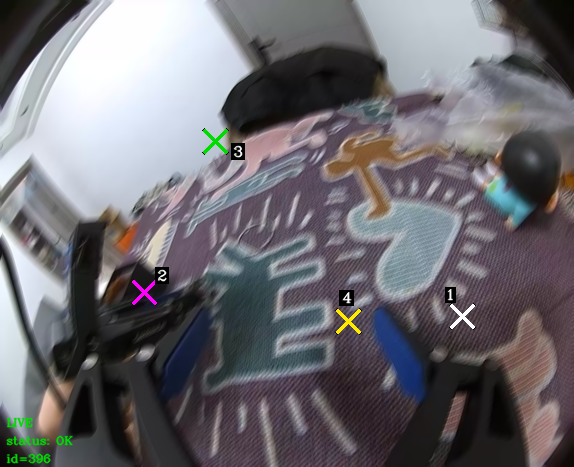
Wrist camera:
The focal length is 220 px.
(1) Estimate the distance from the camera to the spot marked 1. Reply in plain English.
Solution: Approximately 11.1 cm.
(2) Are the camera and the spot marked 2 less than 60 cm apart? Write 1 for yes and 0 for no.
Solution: 1
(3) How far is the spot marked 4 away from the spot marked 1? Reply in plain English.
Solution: ~8.6 cm
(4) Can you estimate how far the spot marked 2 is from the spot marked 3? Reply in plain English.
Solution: Looks like 163.5 cm.
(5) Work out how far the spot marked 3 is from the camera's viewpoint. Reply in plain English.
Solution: Its depth is about 154.7 cm.
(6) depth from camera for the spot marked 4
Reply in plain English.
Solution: Roughly 15.3 cm from the viewpoint.
